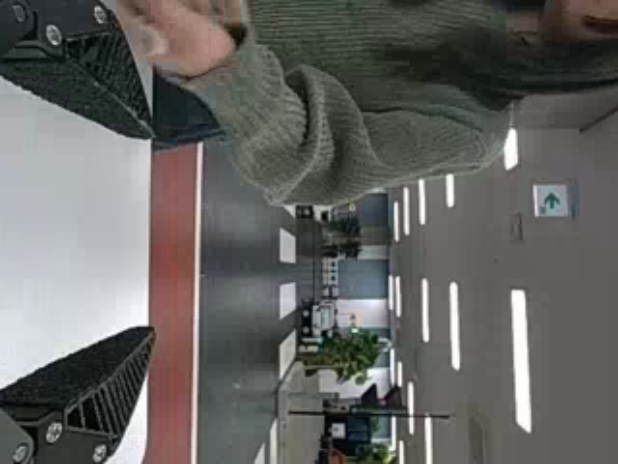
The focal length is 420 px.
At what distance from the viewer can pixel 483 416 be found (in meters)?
5.019

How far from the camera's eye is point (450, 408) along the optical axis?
6.639 meters

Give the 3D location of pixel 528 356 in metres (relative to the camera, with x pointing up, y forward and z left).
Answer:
(-1.131, 3.758, -1.992)

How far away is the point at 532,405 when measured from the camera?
12.086 feet

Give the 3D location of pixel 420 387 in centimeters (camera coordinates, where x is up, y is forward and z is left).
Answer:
(-317.6, 851.7, -227.2)

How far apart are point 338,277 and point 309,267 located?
0.702 meters

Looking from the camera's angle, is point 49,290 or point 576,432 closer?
point 49,290

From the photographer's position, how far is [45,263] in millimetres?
408

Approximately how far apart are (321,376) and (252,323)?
4.668 m

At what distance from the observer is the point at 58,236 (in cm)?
42.7

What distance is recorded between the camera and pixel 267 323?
5.583 m

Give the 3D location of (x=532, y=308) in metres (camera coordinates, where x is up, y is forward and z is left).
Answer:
(-0.675, 3.664, -1.975)

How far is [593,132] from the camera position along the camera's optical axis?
268.0cm

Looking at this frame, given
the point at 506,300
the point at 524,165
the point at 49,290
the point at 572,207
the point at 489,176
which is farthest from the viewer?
the point at 489,176

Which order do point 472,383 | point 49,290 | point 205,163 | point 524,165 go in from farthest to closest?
point 472,383 > point 524,165 > point 205,163 > point 49,290

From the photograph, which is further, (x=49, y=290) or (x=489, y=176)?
(x=489, y=176)

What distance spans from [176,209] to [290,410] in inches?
197.60

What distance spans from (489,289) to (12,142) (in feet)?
16.514

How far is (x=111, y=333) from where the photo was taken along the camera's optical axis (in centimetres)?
52.2

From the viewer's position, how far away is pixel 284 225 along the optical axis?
724.4 cm

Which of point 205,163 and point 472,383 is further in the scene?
point 472,383

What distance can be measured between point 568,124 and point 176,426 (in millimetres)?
3211

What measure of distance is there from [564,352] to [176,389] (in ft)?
9.246
